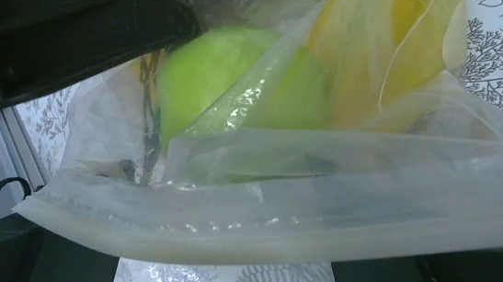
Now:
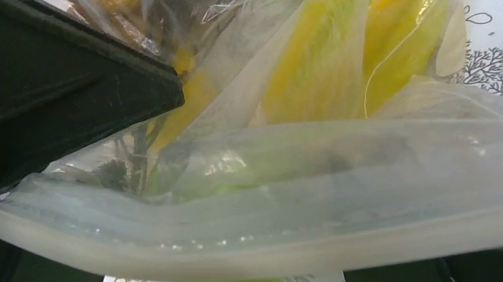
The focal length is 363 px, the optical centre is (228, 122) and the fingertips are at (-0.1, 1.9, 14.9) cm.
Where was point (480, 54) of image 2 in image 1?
[492, 34]
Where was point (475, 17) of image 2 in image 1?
[488, 1]
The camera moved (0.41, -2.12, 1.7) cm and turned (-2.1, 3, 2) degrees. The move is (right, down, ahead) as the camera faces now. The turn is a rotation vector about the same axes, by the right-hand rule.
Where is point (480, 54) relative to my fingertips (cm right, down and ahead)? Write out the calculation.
Same point in image 1: (492, 34)
Lens distortion: small
Without the rotation = (492, 34) rotated by (2.1, -3, -2) degrees = (463, 15)
Parallax in y = 15 − 54 = -39 px
Pixels from centre = 15 − 122 = -107 px
Depth = (focal length × move down − pixels from centre × move ahead) ÷ parallax = (363 × (-2.12) − (-107) × 1.7) ÷ (-39) = (-769.56 − (-181.9)) ÷ (-39) = -587.66 ÷ (-39) = 15.1 cm
Right of the camera ≈ 10.7 cm
Down from the camera ≈ -2.9 cm
From the fingertips = (right, down, depth) − fingertips = (10.7, -2.9, 15.1) − (-0.1, 1.9, 14.9) = (10.8, -4.8, 0.2) cm
Between the fingers? no
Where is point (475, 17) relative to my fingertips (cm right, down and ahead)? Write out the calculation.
Same point in image 1: (488, 1)
Lens distortion: small
Without the rotation = (488, 1) rotated by (2.1, -3, -2) degrees = (459, -18)
Parallax in y = -18 − 17 = -35 px
Pixels from centre = -18 − 122 = -140 px
Depth = (focal length × move down − pixels from centre × move ahead) ÷ parallax = (363 × (-2.12) − (-140) × 1.7) ÷ (-35) = (-769.56 − (-238)) ÷ (-35) = -531.56 ÷ (-35) = 15.2 cm
Right of the camera ≈ 10.5 cm
Down from the camera ≈ -4.5 cm
From the fingertips = (right, down, depth) − fingertips = (10.5, -4.5, 15.2) − (-0.1, 1.9, 14.9) = (10.6, -6.4, 0.3) cm
Between the fingers? no
